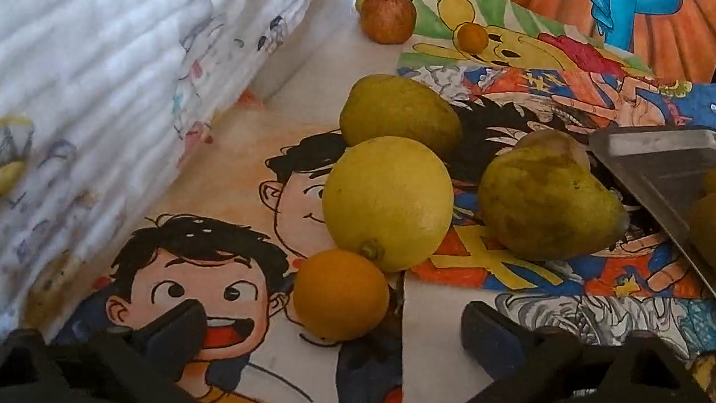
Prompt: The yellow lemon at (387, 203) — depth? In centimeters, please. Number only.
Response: 16.2

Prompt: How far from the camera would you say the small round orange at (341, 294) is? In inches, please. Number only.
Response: 5.8

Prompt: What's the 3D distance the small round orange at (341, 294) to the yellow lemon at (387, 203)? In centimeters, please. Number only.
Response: 3.9

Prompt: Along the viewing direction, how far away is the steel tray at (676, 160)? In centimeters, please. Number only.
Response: 27.8

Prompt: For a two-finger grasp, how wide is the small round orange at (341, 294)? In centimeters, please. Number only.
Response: 3.6

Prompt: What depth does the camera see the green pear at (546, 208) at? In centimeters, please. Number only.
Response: 16.6

